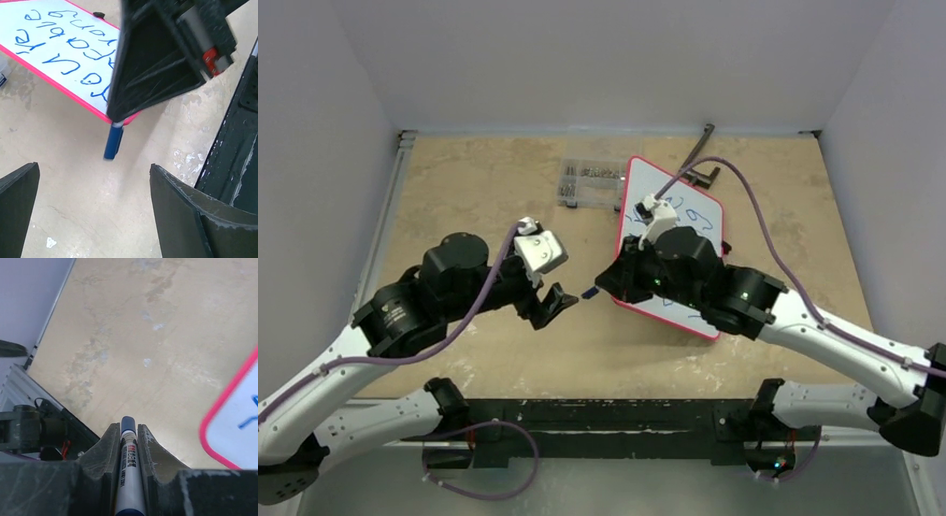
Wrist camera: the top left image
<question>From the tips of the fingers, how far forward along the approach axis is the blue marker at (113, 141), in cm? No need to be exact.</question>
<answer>6</answer>
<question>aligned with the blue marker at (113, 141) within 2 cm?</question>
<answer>no</answer>
